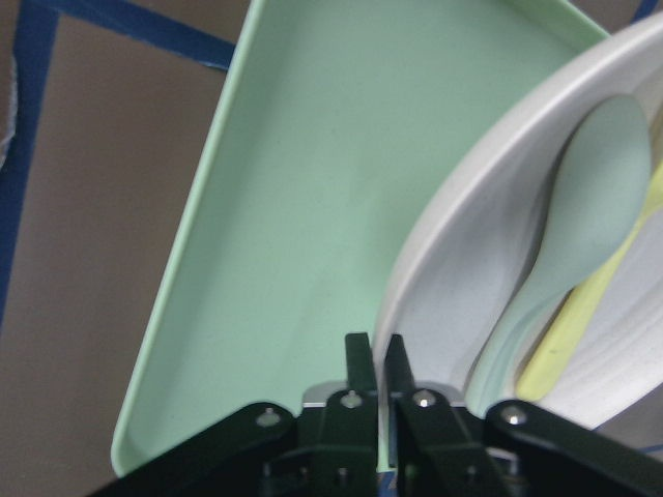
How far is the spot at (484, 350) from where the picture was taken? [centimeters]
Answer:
approx. 19.7 cm
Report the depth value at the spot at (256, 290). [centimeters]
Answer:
approx. 21.2 cm
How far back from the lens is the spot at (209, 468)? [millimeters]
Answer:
approx. 90 mm
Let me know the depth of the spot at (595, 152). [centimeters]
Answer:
approx. 14.5 cm
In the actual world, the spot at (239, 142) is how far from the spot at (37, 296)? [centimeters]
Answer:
approx. 9.1 cm
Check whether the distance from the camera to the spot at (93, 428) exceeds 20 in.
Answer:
nope
